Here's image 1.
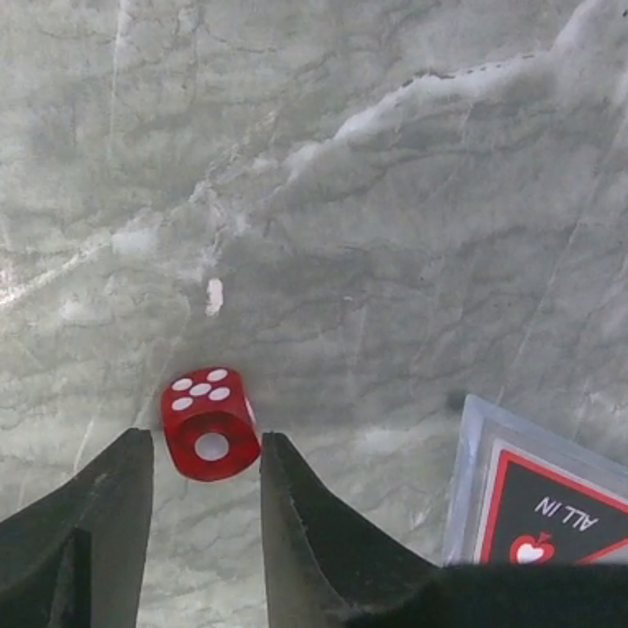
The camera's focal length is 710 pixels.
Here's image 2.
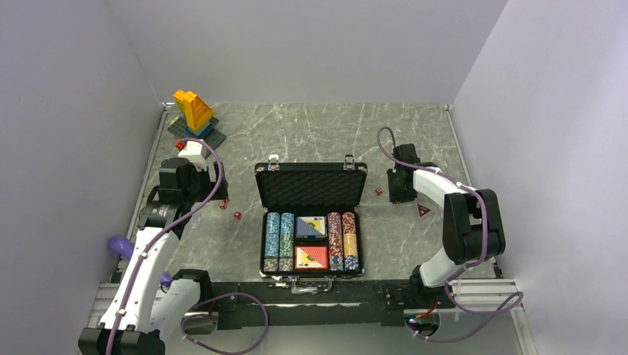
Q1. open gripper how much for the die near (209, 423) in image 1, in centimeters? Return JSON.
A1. {"estimate_cm": 1.8}

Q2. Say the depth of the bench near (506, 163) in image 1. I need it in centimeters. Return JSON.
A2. {"estimate_cm": 13.7}

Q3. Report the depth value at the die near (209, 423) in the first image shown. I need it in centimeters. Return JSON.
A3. {"estimate_cm": 14.3}

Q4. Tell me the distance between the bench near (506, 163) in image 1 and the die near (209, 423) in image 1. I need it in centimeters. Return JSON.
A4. {"estimate_cm": 7.7}

